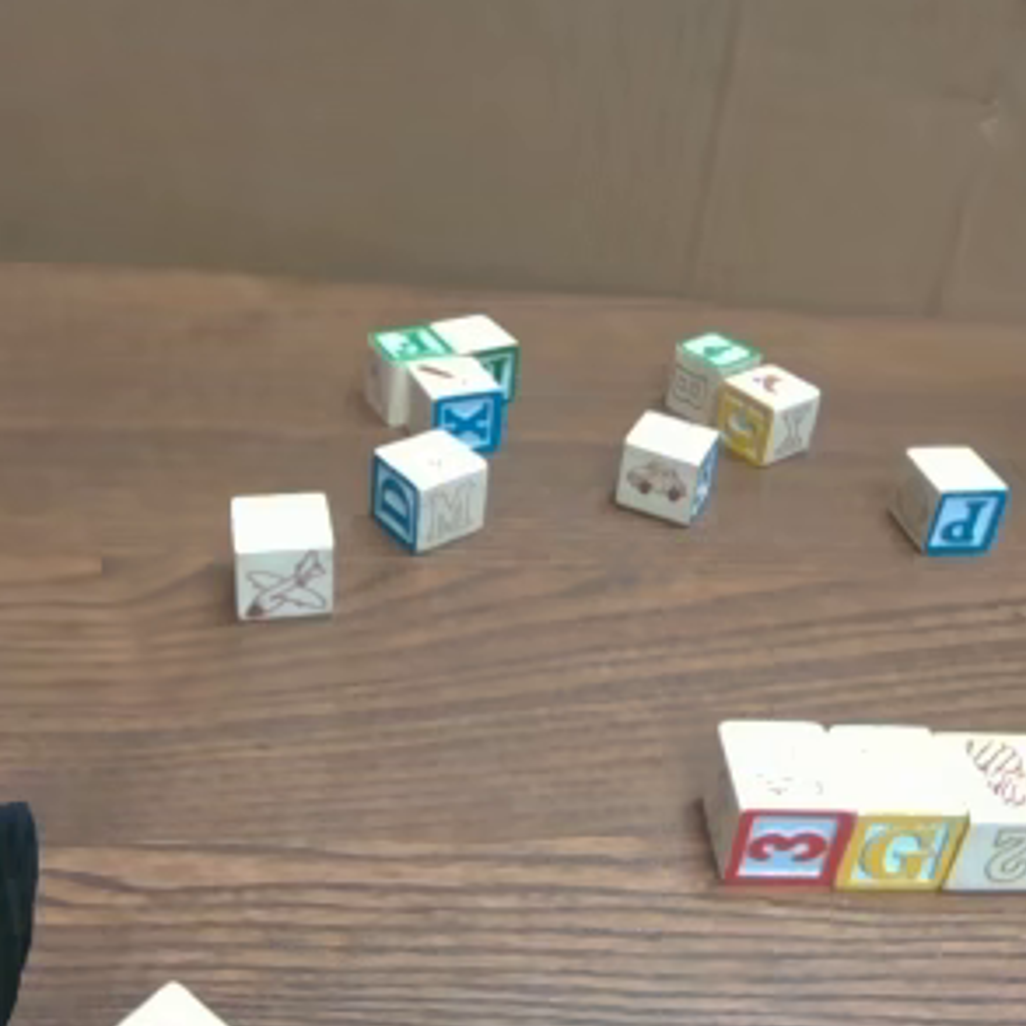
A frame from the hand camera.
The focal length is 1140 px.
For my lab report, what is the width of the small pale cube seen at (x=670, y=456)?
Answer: Approximately 3.5 centimetres.
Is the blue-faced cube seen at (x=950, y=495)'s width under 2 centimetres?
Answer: No.
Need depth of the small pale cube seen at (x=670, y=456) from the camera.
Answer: Approximately 43.2 centimetres.
